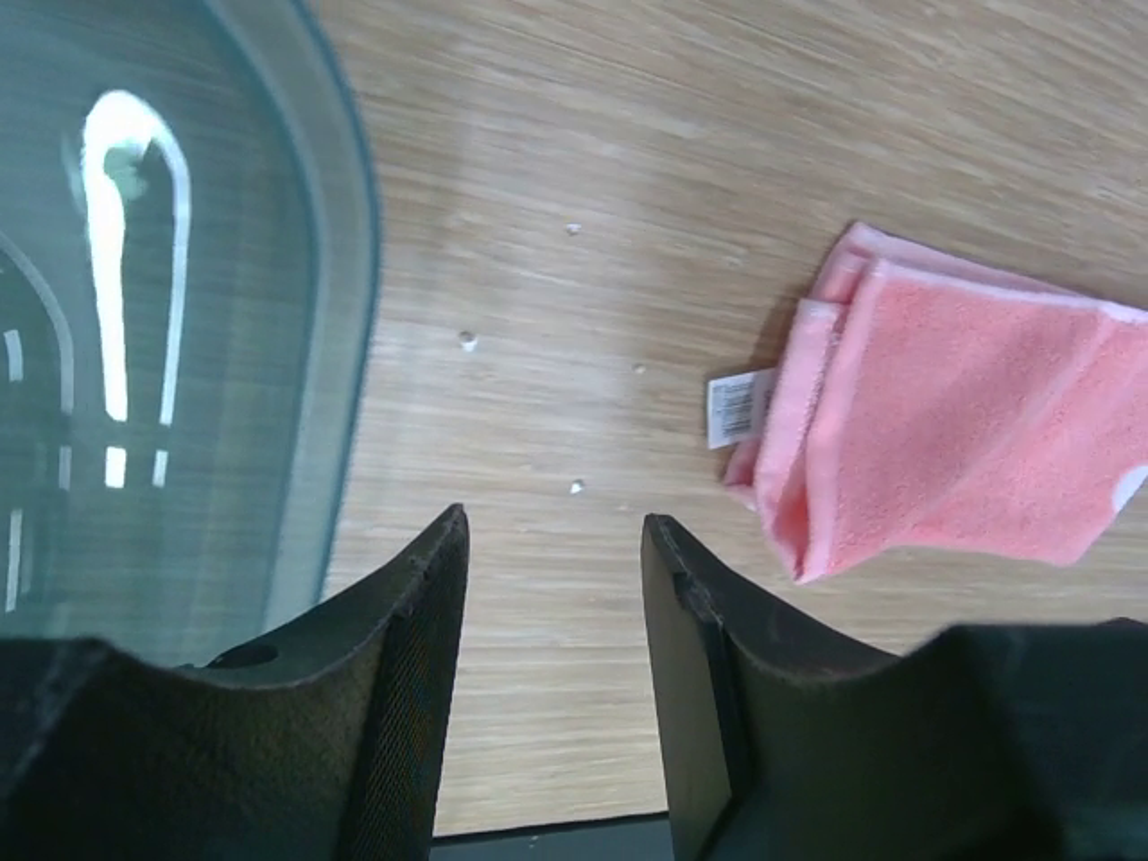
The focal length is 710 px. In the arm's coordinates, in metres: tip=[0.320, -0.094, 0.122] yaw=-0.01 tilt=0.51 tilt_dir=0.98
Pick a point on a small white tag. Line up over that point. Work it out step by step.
Small white tag: at (739, 399)
Going straight down, the gripper lands at: (469, 351)
Gap right in the image ~ 0.106 m
Gap up in the image ~ -0.030 m
Image right, in the arm's axes = (cos(yaw), sin(yaw)) = (cos(-0.01), sin(-0.01)) = (1.000, -0.010)
Image up, in the arm's axes = (-sin(yaw), cos(yaw)) = (0.010, 1.000)
Move = gap right * image right + gap up * image up = 0.106 * (1.000, -0.010) + (-0.030) * (0.010, 1.000) = (0.106, -0.031) m
New position = tip + move = (0.320, -0.094) + (0.106, -0.031) = (0.426, -0.125) m
Length of the move = sqrt(0.106**2 + (-0.031)**2) = 0.110 m
Lined up already (within 0.02 m)? 0.110 >= 0.02, so no
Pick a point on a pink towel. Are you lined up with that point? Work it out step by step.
Pink towel: at (958, 408)
Going straight down, the gripper lands at: (469, 351)
Gap right in the image ~ 0.197 m
Gap up in the image ~ -0.036 m
Image right, in the arm's axes = (cos(yaw), sin(yaw)) = (cos(-0.01), sin(-0.01)) = (1.000, -0.010)
Image up, in the arm's axes = (-sin(yaw), cos(yaw)) = (0.010, 1.000)
Move = gap right * image right + gap up * image up = 0.197 * (1.000, -0.010) + (-0.036) * (0.010, 1.000) = (0.197, -0.038) m
New position = tip + move = (0.320, -0.094) + (0.197, -0.038) = (0.517, -0.132) m
Length of the move = sqrt(0.197**2 + (-0.038)**2) = 0.201 m
Lined up (within 0.02 m)? 0.201 >= 0.02, so no
